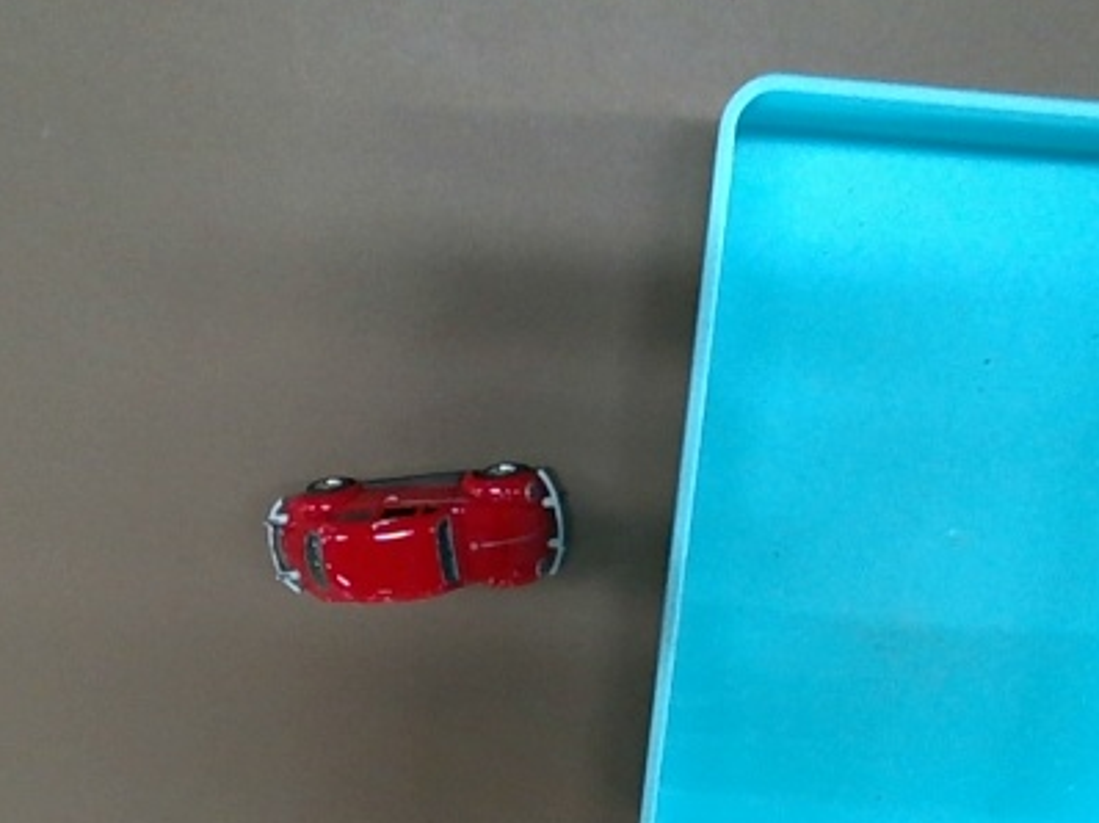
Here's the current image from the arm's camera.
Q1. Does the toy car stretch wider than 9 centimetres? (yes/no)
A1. no

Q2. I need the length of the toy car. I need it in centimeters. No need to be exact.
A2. 12

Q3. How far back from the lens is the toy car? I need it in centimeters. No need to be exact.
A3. 40

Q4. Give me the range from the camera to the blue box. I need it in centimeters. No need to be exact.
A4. 43

